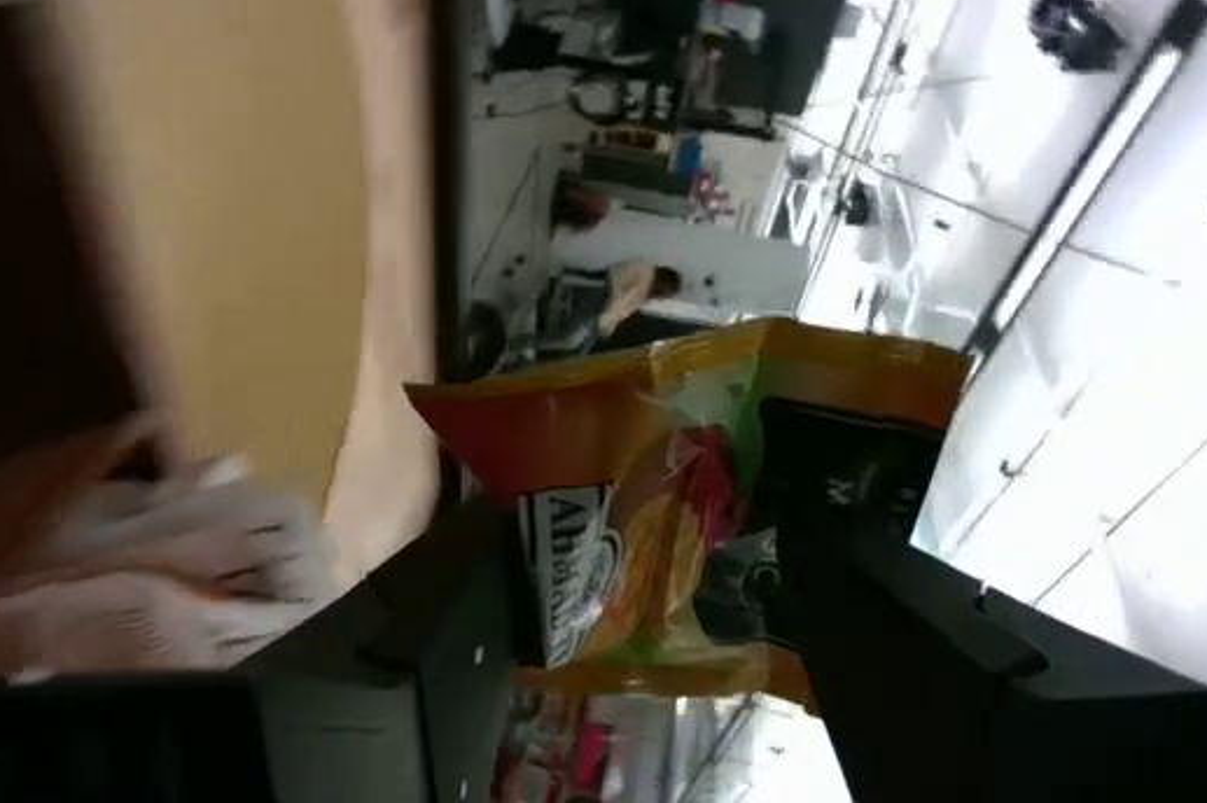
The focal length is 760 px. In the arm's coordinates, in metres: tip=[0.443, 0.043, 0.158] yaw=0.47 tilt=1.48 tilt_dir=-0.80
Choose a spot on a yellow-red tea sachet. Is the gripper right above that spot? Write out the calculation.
Yellow-red tea sachet: at (659, 512)
Going straight down, the gripper lands at: (660, 522)
Offset right in the image ≈ 0.003 m
Offset up in the image ≈ 0.011 m
Image right, in the arm's axes = (cos(yaw), sin(yaw)) = (cos(0.47), sin(0.47)) = (0.892, 0.453)
Image up, in the arm's axes = (-sin(yaw), cos(yaw)) = (-0.453, 0.892)
Move = offset right × image right + offset up × image up = 0.003 × (0.892, 0.453) + 0.011 × (-0.453, 0.892) = (-0.002, 0.011) m
Goal = tip + move = (0.443, 0.043) + (-0.002, 0.011) = (0.441, 0.054) m
Distance to move = √((-0.002)² + 0.011²) = 0.011 m
Lined up (within 0.02 m)? 0.011 < 0.02, so yes
